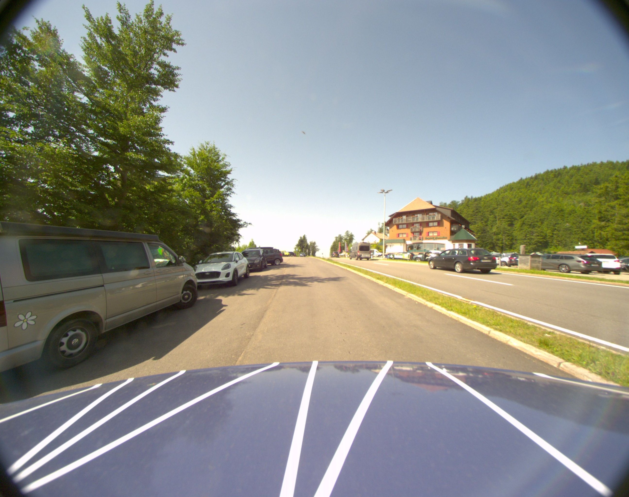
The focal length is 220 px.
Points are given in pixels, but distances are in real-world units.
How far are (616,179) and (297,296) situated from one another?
242 feet

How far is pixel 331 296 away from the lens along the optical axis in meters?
7.50

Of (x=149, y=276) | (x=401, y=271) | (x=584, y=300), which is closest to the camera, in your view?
(x=149, y=276)

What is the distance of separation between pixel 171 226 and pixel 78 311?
7.05m

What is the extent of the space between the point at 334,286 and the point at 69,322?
7460 mm

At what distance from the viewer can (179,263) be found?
558 cm

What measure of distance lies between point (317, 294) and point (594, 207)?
71217mm

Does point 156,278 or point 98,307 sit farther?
point 156,278

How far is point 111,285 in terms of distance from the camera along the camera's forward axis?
3.83 metres

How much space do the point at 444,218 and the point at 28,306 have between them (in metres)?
74.5

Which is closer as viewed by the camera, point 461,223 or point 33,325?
point 33,325

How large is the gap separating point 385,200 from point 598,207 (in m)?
48.5

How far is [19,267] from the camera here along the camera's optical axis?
8.75 ft

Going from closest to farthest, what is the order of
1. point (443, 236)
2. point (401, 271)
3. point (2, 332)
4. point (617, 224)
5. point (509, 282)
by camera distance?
point (2, 332), point (509, 282), point (401, 271), point (617, 224), point (443, 236)

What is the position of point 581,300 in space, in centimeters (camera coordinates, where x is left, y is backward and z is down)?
(-766, -636, 143)

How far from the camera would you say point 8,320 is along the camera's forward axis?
2501 mm

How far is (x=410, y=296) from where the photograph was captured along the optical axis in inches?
268

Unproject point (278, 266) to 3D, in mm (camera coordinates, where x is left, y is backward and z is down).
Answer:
(3530, -21044, 1438)

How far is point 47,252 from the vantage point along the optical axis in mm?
2977

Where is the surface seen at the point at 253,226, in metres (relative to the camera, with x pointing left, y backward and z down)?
(5.42, -19.12, -2.15)

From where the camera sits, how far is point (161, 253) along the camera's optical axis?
17.5 feet

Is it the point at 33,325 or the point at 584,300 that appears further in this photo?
the point at 584,300

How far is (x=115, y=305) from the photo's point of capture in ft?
12.6
